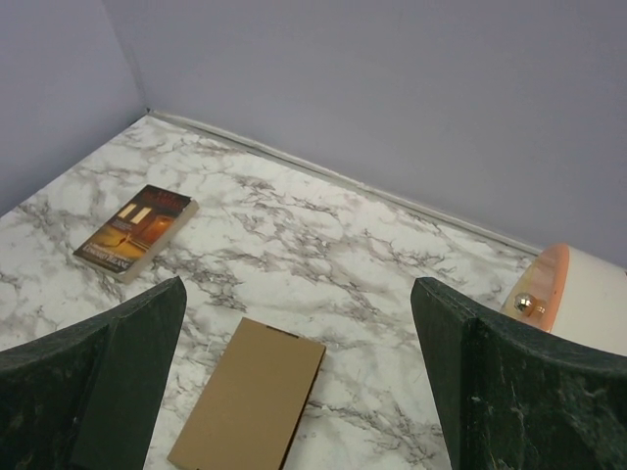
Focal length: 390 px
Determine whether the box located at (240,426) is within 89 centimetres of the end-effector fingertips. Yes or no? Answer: Yes
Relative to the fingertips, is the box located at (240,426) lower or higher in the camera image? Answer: Lower
